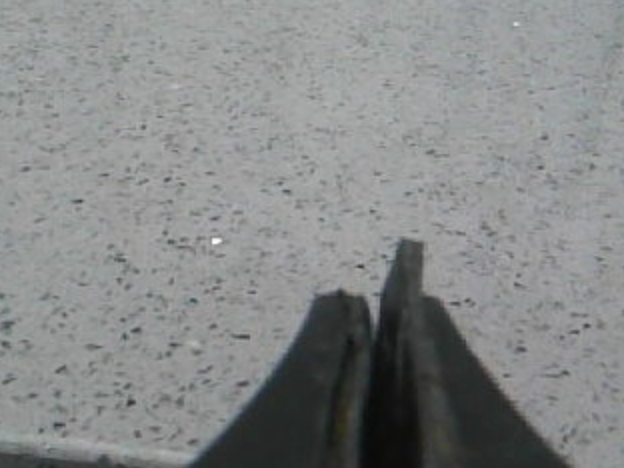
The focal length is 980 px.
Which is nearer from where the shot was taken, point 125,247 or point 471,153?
point 125,247

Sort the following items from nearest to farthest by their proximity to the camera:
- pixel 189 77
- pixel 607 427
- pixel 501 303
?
pixel 607 427, pixel 501 303, pixel 189 77

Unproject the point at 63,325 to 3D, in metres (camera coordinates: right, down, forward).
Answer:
(-0.054, 0.019, 0.221)

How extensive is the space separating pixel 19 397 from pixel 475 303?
0.103m

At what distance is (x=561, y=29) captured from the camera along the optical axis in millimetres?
388

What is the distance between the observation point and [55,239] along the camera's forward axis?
0.810 feet

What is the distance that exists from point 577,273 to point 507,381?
4.8 centimetres

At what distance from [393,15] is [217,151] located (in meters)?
0.132

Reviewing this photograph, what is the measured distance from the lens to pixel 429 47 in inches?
14.24

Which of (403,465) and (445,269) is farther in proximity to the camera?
(445,269)

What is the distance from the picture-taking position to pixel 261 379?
0.210 meters

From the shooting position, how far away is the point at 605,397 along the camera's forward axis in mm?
212

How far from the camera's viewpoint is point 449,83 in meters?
0.337

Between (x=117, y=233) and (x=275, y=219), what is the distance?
40 mm

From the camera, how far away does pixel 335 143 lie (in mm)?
296

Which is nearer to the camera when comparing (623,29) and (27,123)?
(27,123)

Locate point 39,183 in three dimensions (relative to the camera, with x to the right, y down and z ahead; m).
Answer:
(-0.072, -0.014, 0.266)

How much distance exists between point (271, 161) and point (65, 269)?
0.235 feet

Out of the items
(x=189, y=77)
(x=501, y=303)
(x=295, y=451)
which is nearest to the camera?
(x=295, y=451)

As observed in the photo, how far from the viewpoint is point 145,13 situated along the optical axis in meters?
0.368

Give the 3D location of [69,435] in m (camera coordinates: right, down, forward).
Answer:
(-0.046, 0.038, 0.196)

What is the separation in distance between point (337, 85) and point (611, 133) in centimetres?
9.2

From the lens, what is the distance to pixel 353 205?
0.877ft
